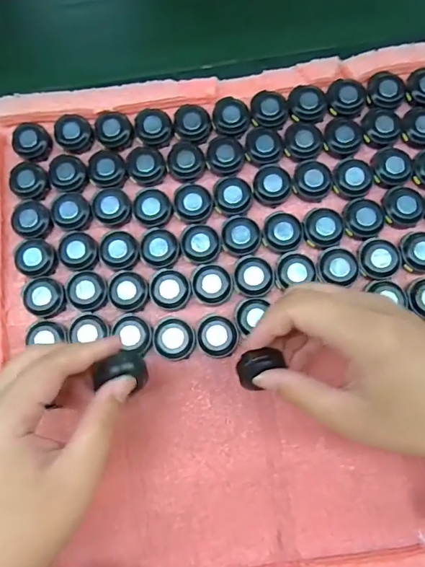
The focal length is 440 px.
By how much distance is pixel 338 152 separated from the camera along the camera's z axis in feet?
1.110

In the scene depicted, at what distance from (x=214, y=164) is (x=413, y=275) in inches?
6.70

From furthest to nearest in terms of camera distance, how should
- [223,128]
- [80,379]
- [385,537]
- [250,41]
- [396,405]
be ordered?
[250,41], [223,128], [385,537], [80,379], [396,405]

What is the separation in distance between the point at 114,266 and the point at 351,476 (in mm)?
219

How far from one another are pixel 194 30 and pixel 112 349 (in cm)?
111.4

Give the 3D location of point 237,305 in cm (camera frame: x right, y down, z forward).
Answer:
(1.8, 1.6, 31.6)

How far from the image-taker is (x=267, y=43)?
3.683 ft

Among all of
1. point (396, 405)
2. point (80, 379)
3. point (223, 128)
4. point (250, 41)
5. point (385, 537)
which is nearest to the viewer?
point (396, 405)

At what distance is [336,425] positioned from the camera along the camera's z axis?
22.3 cm

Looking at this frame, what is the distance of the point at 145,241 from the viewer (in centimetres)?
32.9

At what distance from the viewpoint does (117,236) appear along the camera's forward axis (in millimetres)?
328

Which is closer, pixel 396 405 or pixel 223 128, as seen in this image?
pixel 396 405

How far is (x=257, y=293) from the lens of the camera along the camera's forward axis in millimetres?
315

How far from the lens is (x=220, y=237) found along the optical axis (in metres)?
0.326

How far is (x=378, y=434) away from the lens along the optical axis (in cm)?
21.7

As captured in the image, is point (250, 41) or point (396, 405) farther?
point (250, 41)

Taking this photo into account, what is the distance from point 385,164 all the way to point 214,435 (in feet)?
0.764

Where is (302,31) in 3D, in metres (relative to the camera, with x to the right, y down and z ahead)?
(0.218, -0.613, 1.077)

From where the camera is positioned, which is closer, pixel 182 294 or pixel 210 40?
pixel 182 294

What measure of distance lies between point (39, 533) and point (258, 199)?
9.82 inches

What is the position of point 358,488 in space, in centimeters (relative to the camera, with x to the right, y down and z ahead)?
(9.7, 13.6, 29.4)

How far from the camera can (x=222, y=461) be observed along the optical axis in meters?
0.301

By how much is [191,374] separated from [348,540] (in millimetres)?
148
